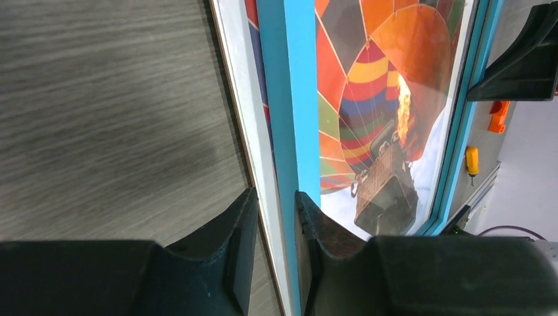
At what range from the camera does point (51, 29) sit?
0.323ft

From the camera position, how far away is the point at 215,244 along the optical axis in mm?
76

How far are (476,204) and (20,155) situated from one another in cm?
85.1

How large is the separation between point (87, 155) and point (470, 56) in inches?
15.81

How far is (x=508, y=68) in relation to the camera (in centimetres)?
33.0

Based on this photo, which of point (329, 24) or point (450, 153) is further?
point (450, 153)

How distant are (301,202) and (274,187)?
3.00 inches

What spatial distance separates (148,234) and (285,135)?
0.092m

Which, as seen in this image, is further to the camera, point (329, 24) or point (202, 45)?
point (329, 24)

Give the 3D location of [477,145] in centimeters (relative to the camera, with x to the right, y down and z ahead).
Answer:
(37.6, -2.7, 53.3)

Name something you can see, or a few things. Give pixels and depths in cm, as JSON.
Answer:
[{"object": "counter", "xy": [99, 99], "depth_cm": 11.5}]

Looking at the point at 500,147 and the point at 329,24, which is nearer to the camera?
the point at 329,24

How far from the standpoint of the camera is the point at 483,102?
0.470 meters

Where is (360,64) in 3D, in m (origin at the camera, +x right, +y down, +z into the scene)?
(0.062, -0.071, 0.212)

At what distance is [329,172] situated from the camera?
0.232 meters

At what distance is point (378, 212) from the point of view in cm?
32.1

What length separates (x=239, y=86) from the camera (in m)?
0.150

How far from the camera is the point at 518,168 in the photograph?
71.8 cm
